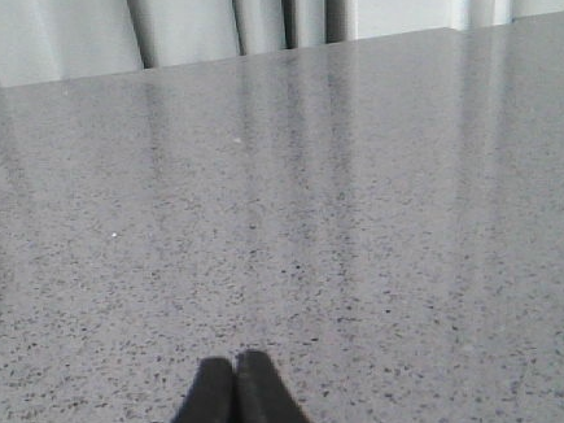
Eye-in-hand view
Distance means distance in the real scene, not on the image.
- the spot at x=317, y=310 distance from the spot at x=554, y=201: 6.0 in.
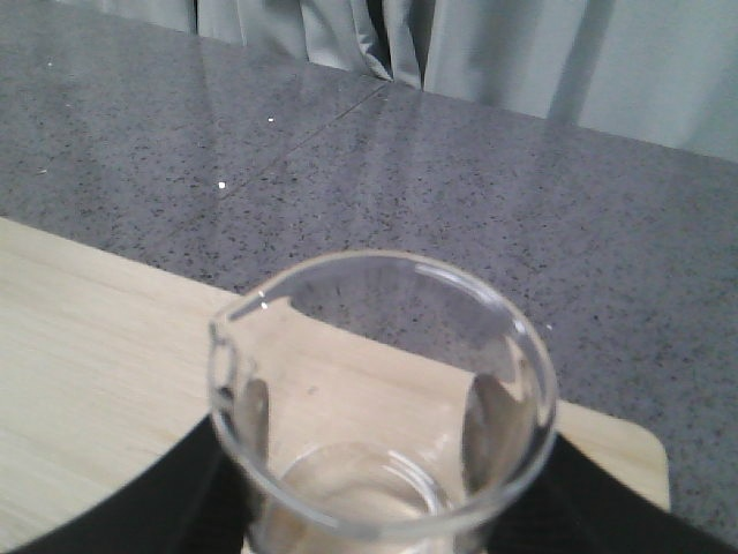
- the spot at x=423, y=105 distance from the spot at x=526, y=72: 3.5 in.
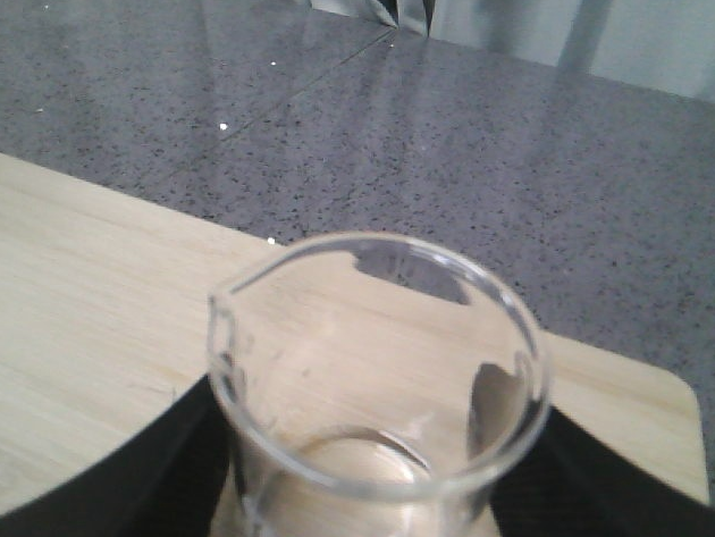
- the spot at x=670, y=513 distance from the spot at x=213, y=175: 9.0 in.
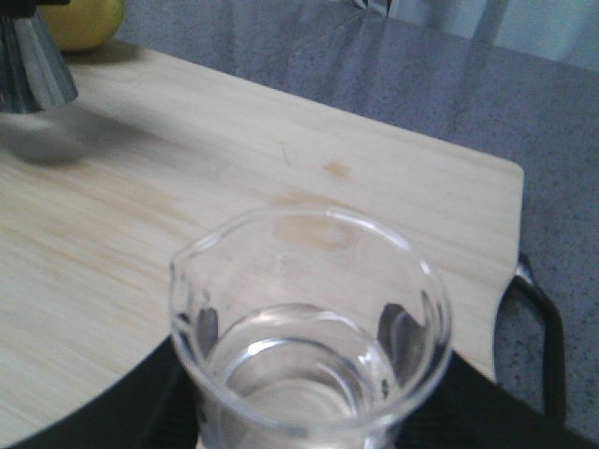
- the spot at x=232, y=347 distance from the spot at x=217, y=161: 5.6 in.
